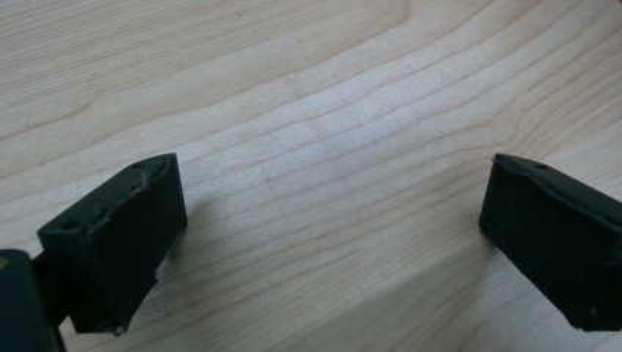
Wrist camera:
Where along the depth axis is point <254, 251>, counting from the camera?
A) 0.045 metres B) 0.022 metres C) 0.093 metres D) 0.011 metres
C) 0.093 metres
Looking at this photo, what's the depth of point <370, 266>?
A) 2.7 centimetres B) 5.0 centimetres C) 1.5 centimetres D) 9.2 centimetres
D) 9.2 centimetres
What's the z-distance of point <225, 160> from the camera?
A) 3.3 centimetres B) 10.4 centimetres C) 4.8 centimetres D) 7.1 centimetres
B) 10.4 centimetres
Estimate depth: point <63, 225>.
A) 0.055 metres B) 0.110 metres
A) 0.055 metres
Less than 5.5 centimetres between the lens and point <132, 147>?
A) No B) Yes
A) No
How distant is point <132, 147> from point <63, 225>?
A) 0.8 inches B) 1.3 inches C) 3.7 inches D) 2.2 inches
D) 2.2 inches
